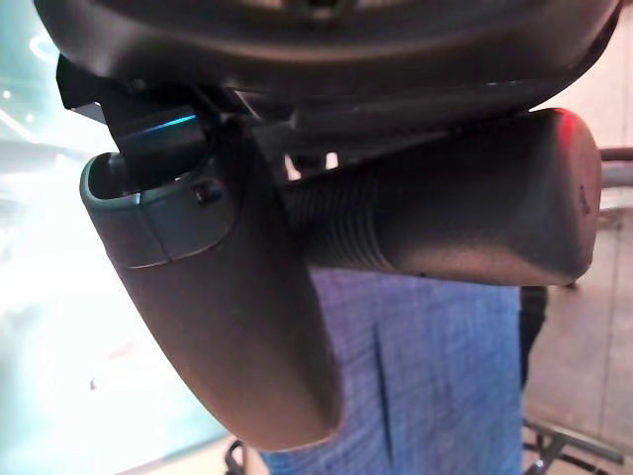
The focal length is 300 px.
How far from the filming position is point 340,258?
0.074 metres

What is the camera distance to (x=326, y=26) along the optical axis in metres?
0.040

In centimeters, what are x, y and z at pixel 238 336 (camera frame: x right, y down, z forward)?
(-1.6, 1.9, 6.4)

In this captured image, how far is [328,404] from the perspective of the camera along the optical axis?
0.078 meters

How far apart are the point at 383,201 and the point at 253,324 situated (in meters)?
0.038

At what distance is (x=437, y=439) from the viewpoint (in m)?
0.289

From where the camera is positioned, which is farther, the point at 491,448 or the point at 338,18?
the point at 491,448

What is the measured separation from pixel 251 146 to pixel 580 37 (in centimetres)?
5.7

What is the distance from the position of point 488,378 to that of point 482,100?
38.6 cm

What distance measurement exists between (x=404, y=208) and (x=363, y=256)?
0.051 ft

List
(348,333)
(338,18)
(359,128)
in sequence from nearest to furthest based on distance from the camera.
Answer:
(338,18) < (359,128) < (348,333)

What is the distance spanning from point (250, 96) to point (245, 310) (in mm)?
41

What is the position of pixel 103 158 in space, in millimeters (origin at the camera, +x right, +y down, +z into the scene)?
(-43, -18, 60)

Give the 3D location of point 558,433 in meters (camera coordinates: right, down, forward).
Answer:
(0.462, 0.352, 0.553)

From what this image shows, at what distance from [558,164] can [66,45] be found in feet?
0.259

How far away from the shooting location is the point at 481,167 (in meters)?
0.054

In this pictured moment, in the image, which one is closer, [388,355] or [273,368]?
[273,368]

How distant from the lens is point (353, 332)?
25.0 cm

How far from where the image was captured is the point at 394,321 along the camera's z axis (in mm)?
275

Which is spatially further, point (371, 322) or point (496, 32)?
point (371, 322)

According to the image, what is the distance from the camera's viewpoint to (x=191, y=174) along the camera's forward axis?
53 mm

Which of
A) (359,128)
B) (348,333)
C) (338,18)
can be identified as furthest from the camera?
(348,333)

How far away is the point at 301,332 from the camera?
0.226ft
